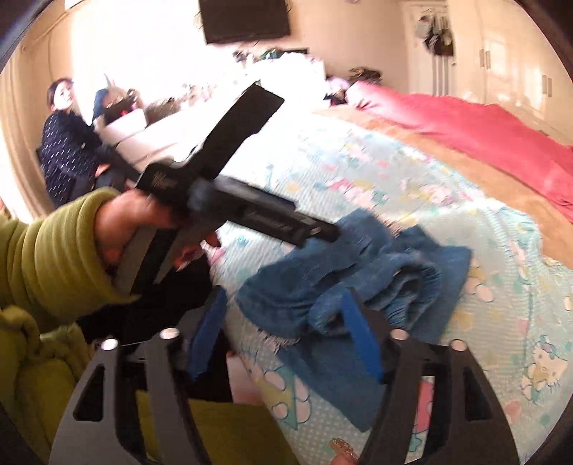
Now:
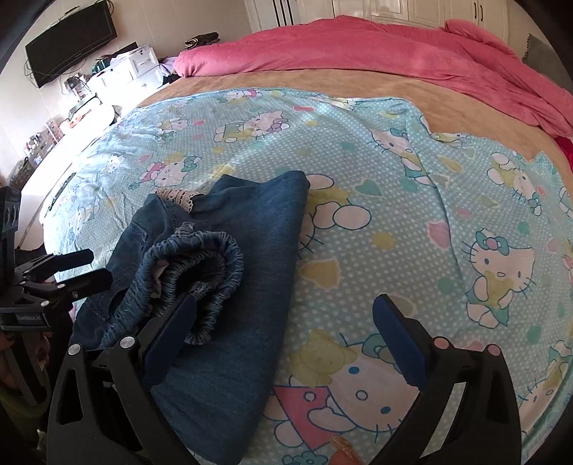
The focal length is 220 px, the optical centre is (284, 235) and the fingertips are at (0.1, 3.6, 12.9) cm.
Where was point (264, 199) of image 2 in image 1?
[446, 257]
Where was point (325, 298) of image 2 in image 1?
[460, 335]
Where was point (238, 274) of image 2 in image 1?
[435, 298]
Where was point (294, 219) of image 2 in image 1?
[463, 280]
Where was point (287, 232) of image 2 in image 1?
[460, 285]
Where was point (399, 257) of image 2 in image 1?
[499, 329]
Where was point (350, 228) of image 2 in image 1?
[481, 299]
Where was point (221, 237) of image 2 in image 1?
[436, 271]
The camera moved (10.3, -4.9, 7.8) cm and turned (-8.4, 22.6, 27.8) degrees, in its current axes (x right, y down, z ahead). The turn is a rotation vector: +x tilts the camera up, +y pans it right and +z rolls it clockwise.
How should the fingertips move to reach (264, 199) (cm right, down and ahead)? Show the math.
In image 1: (446, 257)
Lens distortion: too large to triangulate
Estimated depth ≈ 18.6 cm
Right of the camera = (x - centre x) × depth / focal length = (264 - 284) × 18.6 / 220 = -1.7 cm
Down from the camera = (y - centre y) × depth / focal length = (199 - 235) × 18.6 / 220 = -3.0 cm
Offset = (right, down, depth) - fingertips = (-1.7, -3.0, 18.6) - (0.1, 3.6, 12.9) = (-1.8, -6.6, 5.7) cm
Between the fingers? no
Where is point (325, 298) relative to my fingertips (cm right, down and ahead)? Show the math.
In image 1: (460, 335)
Lens distortion: noticeable, but triangulation still works here
Without the rotation = (460, 335) rotated by (8.4, -22.6, -27.8) degrees = (359, 230)
Shift in y = 230 - 298 = -68 px
Pixels from centre = 230 - 235 = -5 px
Depth = (focal length × move down - pixels from centre × move ahead) / shift = (220 × (-4.9) - (-5) × 7.8) / (-68) = (-1078 - (-39)) / (-68) = -1039 / (-68) = 15.3 cm
Right of the camera ≈ 3.0 cm
Down from the camera ≈ 4.6 cm
Offset = (right, down, depth) - fingertips = (3.0, 4.6, 15.3) - (0.1, 3.6, 12.9) = (2.9, 1.0, 2.4) cm
Between the fingers? no
